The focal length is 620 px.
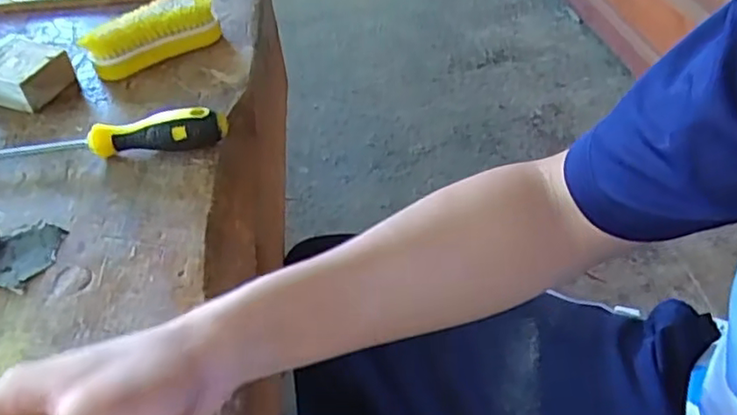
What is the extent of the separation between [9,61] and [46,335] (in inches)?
11.01

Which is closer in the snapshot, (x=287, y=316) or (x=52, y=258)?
(x=287, y=316)

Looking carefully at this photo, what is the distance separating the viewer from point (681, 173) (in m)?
0.315

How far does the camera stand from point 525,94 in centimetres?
156.1

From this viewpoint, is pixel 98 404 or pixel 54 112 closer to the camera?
pixel 98 404

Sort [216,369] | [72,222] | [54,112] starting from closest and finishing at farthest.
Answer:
[216,369] < [72,222] < [54,112]

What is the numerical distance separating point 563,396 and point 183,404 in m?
0.301

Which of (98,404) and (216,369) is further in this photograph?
(216,369)

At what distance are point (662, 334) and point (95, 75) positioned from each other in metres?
0.535

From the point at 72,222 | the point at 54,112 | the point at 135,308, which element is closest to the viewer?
the point at 135,308

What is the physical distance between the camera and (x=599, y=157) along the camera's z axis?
0.355 m

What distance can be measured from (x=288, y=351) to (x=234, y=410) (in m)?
0.061

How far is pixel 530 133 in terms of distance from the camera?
4.898ft

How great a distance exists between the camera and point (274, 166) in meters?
0.666

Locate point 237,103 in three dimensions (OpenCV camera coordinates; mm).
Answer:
(-114, -91, 540)

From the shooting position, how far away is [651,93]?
33.5 cm

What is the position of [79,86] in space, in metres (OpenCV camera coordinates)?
(-0.269, -0.114, 0.576)

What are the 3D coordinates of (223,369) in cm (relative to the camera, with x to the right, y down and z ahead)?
(-7.5, 8.2, 32.7)

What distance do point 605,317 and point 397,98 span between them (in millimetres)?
1131

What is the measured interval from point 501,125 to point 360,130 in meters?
0.347

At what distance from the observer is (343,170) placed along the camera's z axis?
4.750 feet

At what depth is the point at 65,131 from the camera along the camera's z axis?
1.721 ft

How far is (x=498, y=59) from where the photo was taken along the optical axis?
5.395 feet
